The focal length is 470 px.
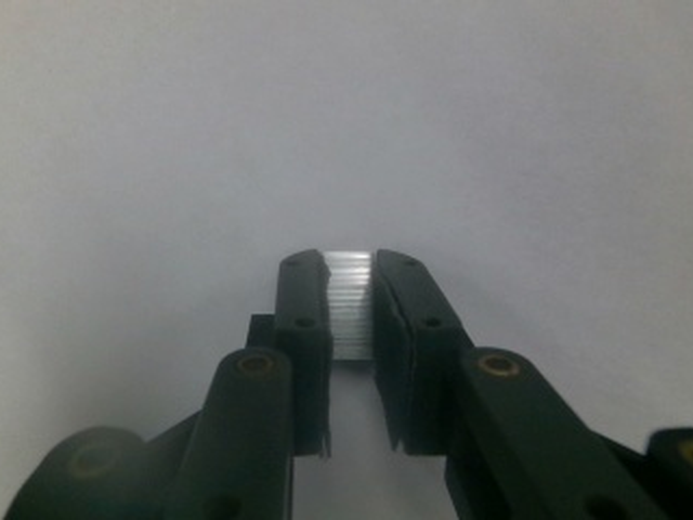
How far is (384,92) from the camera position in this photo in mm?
127

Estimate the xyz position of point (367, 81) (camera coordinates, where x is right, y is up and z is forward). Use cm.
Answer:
(0.5, 4.8, 12.7)

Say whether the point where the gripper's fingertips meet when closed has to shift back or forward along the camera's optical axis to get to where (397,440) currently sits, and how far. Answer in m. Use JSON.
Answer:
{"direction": "back", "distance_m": 0.031}

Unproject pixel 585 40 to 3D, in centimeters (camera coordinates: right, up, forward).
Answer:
(6.3, 5.8, 13.0)

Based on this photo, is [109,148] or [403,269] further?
[109,148]

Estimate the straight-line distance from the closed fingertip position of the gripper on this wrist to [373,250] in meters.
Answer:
0.013

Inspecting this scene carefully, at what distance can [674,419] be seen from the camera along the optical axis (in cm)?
11.1

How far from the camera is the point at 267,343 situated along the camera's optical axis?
0.078m

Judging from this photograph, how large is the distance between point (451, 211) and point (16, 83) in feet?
0.412

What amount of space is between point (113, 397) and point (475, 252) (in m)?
0.095

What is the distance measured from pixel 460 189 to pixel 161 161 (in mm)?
78

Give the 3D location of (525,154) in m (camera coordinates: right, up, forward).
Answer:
(0.045, 0.027, 0.123)

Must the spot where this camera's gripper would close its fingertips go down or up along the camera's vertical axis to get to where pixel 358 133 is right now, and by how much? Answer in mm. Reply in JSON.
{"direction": "up", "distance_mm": 40}

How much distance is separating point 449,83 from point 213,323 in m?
0.088

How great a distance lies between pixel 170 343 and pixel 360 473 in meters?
0.055

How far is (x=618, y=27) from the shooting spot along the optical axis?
0.428 feet

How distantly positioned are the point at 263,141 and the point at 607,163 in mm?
87

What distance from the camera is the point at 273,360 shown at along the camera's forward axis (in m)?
0.067

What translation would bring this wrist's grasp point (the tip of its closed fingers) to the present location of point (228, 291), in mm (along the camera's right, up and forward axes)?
(-28, -1, 2)

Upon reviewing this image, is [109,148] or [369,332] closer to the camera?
[369,332]

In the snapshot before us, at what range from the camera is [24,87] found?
125mm

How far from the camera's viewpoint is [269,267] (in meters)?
0.116

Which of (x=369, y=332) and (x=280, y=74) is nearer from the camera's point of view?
(x=369, y=332)

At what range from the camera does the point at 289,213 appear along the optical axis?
0.393 ft

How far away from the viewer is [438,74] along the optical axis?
0.128 m
